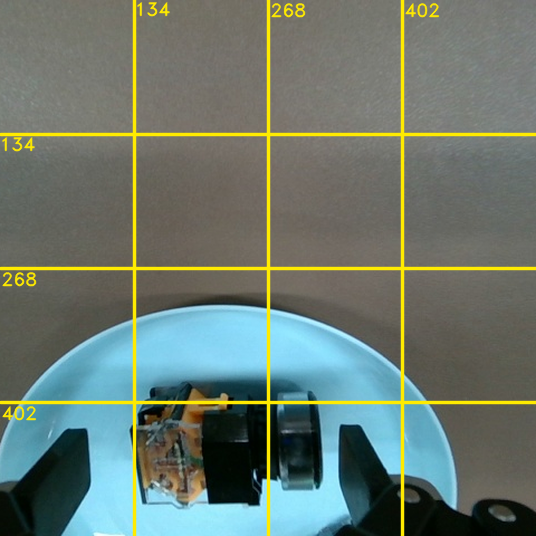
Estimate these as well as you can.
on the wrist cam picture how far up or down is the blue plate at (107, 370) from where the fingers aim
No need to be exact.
22 mm up.
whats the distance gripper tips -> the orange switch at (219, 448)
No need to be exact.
About 16 mm.
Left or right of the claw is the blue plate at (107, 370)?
Left.
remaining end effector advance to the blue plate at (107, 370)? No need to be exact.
About 10 mm.
